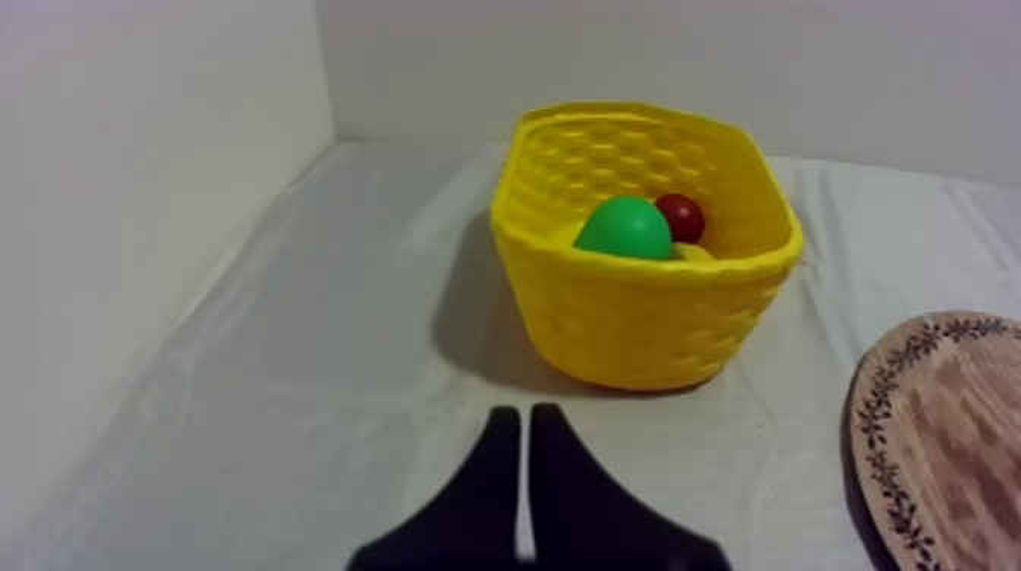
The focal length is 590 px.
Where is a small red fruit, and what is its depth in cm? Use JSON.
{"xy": [679, 214], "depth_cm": 46.5}
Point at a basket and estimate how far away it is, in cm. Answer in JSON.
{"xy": [646, 304], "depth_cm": 32.8}
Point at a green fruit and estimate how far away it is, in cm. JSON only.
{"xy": [623, 228], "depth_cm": 40.9}
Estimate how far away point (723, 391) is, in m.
0.36
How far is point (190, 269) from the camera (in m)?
0.48
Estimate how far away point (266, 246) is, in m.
0.56
